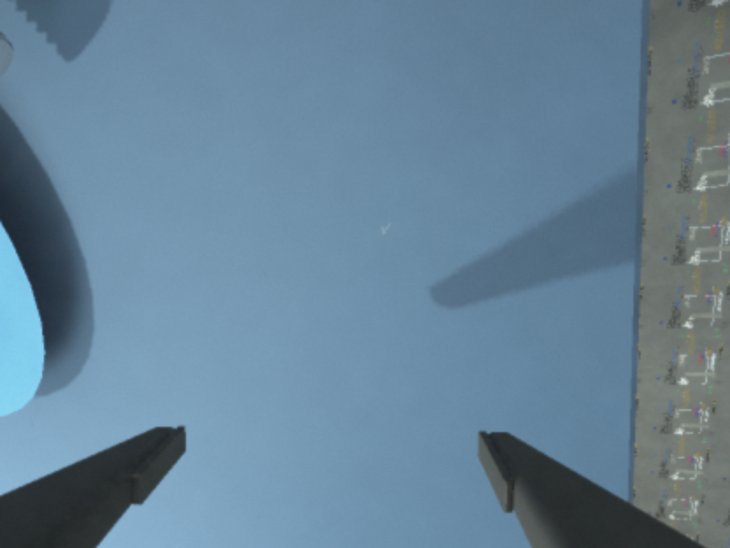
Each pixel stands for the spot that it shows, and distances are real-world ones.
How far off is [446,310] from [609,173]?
0.064 metres

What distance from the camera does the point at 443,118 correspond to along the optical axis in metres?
0.133

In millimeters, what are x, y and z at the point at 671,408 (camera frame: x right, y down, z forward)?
(782, 342, 1215)

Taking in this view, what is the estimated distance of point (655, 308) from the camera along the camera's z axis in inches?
43.54

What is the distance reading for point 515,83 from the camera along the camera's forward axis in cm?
12.3

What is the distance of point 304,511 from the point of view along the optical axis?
0.805 feet

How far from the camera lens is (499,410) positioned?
0.575ft

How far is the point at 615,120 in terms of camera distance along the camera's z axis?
0.120m

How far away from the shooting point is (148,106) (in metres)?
0.159

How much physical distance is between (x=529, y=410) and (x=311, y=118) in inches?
4.92

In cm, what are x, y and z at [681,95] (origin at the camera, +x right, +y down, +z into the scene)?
(59.7, -33.6, 90.0)

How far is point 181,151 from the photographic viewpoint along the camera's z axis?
0.537 feet

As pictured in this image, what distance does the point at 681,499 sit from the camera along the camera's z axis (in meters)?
1.340

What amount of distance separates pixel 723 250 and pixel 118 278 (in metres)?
1.177

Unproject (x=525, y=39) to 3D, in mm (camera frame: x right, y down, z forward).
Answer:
(40, -58, 118)
